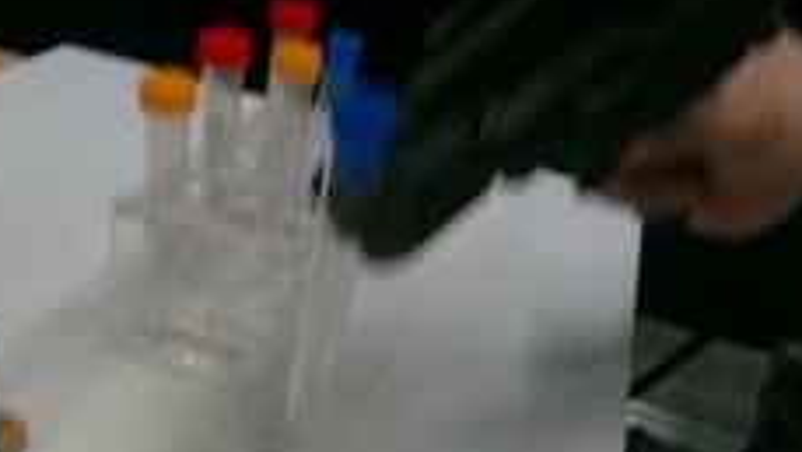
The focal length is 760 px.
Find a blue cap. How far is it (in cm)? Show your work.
Position in the image: (365, 110)
Endpoints: (365, 78), (365, 180)
Size in the image = 180 - 78 = 102 px
Actual size ≈ 2.5 cm
Distance from the camera = focal length × actual size / size in the image = 760 × 2.5 / 102 = 18.6 cm
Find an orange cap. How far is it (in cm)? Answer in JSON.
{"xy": [169, 85], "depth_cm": 27.3}
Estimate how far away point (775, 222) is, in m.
0.272
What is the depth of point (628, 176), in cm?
25.2
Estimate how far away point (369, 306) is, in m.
0.393
